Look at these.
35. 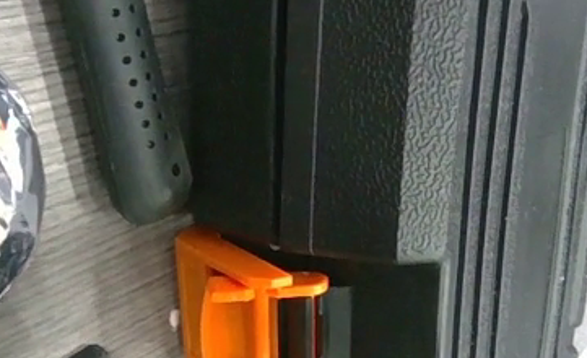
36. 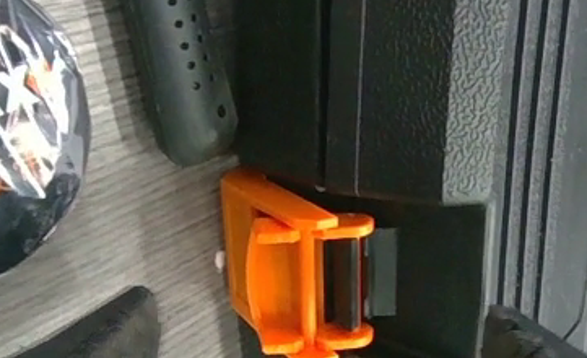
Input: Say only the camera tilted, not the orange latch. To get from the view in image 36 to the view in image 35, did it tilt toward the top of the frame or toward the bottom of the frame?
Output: Toward the top of the frame
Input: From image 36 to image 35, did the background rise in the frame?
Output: No
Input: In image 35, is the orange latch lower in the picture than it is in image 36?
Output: Yes
